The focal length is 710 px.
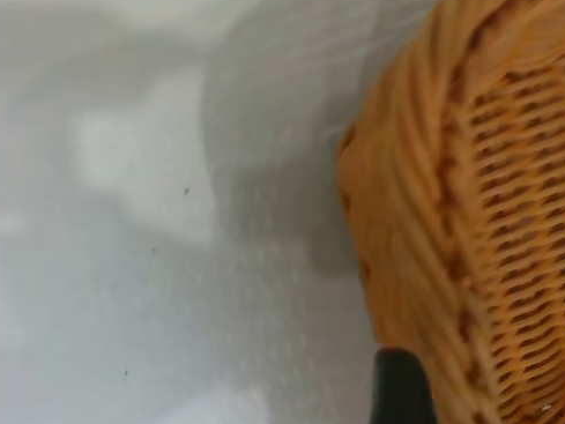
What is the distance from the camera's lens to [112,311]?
0.211m

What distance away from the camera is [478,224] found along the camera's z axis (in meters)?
0.240

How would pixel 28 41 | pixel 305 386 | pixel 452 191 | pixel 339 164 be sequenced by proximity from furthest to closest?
pixel 305 386, pixel 339 164, pixel 28 41, pixel 452 191

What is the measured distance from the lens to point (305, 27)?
224mm

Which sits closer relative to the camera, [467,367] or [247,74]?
[467,367]

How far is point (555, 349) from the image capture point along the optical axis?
0.263 meters

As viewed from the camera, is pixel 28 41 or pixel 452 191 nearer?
pixel 452 191

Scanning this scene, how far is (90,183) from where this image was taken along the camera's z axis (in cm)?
20.4

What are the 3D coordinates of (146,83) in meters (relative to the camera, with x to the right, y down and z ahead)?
(-0.039, -0.037, 0.207)

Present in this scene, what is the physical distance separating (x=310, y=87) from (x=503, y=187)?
2.95 inches

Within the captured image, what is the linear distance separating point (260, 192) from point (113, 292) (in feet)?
0.179

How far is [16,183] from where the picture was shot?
196 millimetres

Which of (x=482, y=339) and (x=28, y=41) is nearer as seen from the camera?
(x=482, y=339)

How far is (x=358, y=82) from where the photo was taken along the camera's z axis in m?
0.233

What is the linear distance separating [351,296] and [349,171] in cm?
5.7

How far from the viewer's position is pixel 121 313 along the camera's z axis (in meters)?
0.212

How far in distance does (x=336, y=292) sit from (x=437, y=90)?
4.74 inches

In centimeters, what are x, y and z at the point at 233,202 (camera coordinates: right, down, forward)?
(-1.5, -0.3, 22.2)

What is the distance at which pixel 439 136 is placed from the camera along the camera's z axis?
0.131 metres

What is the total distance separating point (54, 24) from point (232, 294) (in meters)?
0.094

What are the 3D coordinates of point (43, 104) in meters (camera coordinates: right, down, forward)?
(-0.065, -0.029, 0.196)

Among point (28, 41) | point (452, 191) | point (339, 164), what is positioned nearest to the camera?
point (452, 191)

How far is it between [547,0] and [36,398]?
0.168m
